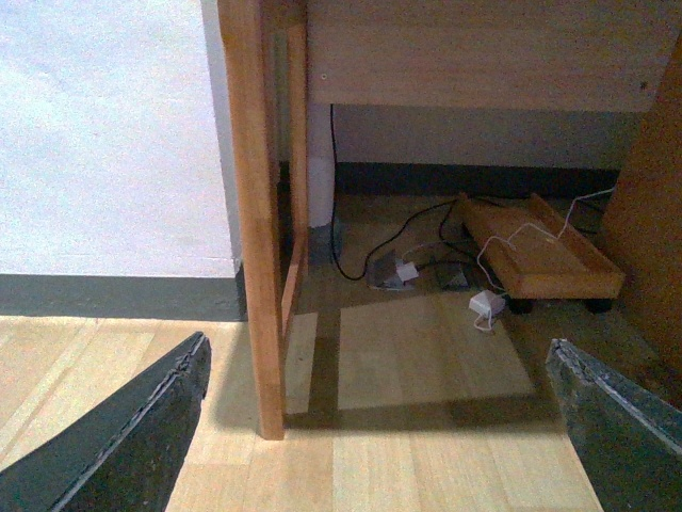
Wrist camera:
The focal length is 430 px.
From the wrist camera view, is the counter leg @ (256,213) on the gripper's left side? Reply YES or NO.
YES
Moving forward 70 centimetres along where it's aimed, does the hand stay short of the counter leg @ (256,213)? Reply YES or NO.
NO
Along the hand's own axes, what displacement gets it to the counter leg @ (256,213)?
9.9 centimetres left / 11.5 centimetres down / 34.7 centimetres forward
